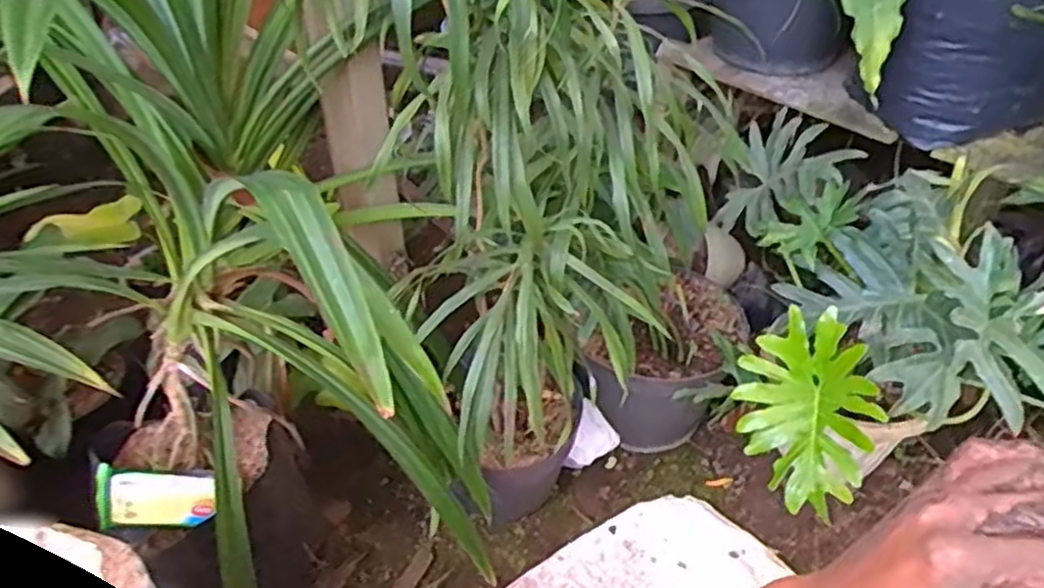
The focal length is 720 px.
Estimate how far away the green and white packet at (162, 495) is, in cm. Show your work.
Endpoints: (95, 496), (215, 493)
Physical span ≈ 12.8 cm
Span in pixels = √((215 - 95)² + (496 - 493)²) = 120 px
Depth = focal length × physical span / span in pixels = 720 × 12.8 / 120 = 76.8 cm
